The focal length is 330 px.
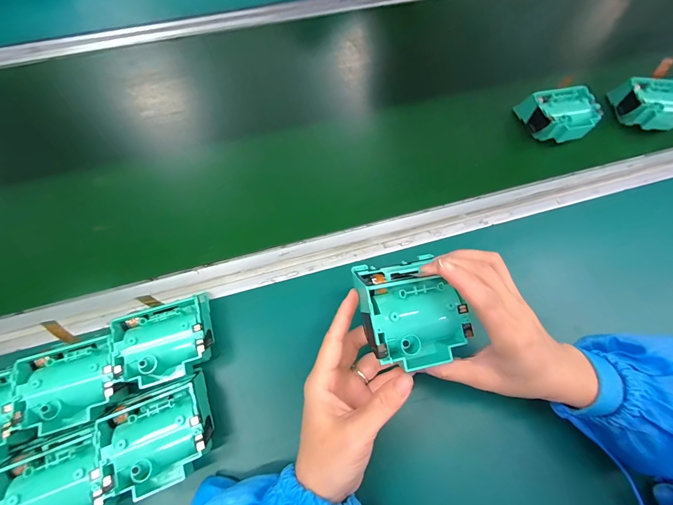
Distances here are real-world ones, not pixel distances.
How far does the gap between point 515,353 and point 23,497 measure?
0.357 meters

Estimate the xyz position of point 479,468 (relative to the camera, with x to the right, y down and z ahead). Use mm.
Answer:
(137, 207, 319)

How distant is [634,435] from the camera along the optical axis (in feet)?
0.778

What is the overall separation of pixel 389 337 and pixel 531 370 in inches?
3.69

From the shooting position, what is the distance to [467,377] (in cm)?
24.2

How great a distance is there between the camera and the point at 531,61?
610 mm

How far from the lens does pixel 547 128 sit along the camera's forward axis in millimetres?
416

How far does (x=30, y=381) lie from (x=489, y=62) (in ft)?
2.546

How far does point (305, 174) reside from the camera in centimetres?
89.3

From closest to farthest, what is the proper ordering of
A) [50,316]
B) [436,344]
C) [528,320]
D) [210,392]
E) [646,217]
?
[528,320] < [436,344] < [210,392] < [50,316] < [646,217]

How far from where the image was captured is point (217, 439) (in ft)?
0.968

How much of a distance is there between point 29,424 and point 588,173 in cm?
62.2

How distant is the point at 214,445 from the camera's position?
0.291 metres

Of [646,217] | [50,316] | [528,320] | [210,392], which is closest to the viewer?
[528,320]

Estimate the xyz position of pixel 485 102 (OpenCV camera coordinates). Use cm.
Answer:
(29.5, -29.6, 65.6)

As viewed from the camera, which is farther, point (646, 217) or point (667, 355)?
point (646, 217)

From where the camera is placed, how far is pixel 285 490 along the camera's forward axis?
0.217m

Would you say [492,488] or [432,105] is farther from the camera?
[432,105]

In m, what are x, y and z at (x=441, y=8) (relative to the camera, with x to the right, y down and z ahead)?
(0.188, -0.434, 0.591)

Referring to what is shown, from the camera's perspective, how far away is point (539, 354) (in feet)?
0.717

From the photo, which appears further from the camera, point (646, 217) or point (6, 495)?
point (646, 217)

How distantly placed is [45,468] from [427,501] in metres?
0.313

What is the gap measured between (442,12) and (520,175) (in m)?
0.332
